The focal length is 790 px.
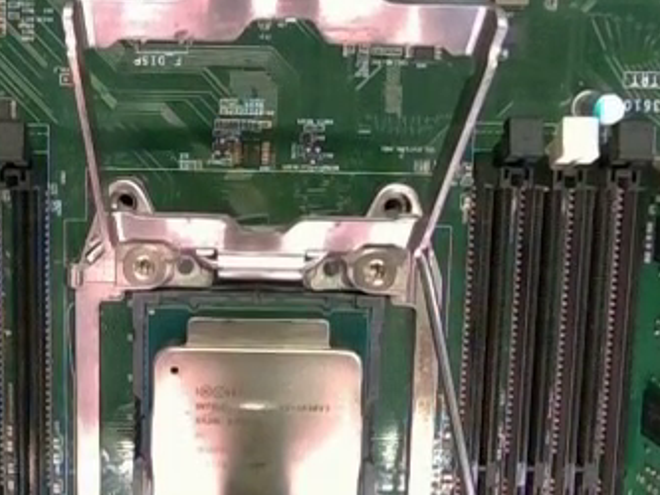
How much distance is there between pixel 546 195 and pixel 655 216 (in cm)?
2.0

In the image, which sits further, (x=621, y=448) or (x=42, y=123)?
(x=621, y=448)

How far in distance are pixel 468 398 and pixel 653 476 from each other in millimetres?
36

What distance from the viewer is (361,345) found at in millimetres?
161

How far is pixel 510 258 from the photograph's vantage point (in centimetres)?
16.6

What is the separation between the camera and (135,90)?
0.15 meters

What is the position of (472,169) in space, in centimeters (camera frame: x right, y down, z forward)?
(2.8, -1.6, 16.4)

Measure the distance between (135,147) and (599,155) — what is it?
92 mm

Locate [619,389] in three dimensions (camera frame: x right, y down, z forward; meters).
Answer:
(0.058, 0.029, 0.171)

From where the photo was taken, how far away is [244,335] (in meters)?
0.16

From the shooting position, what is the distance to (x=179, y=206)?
0.16m

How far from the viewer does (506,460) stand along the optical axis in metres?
0.17

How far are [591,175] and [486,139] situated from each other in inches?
0.84

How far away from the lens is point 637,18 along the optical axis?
0.542 ft

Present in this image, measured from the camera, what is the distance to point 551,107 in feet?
0.54

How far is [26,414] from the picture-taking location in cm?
15.9

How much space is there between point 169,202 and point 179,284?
0.056 feet

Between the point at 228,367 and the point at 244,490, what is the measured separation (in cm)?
2.6

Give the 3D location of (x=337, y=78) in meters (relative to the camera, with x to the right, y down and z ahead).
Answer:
(0.001, -0.034, 0.159)
